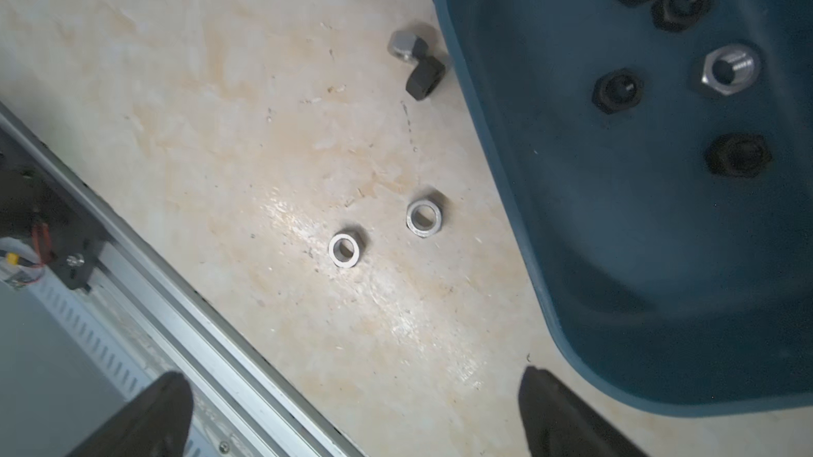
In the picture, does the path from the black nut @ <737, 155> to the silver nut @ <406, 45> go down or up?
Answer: up
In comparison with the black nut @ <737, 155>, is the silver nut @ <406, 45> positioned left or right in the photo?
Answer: left
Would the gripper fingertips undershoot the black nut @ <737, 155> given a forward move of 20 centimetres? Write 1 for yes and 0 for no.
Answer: 0
